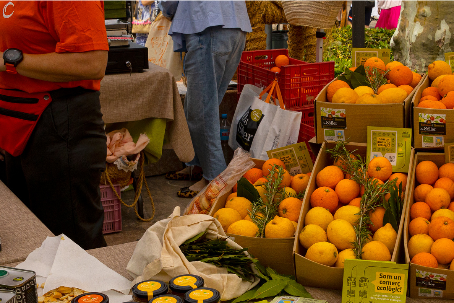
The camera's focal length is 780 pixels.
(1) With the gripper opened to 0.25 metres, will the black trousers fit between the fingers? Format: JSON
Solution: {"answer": false}
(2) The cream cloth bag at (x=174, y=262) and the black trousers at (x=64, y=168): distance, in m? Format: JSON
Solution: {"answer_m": 0.88}
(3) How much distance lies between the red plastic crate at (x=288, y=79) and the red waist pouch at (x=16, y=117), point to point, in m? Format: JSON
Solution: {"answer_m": 1.13}
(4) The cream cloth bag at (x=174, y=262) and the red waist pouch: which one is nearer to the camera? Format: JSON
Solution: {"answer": "cream cloth bag"}
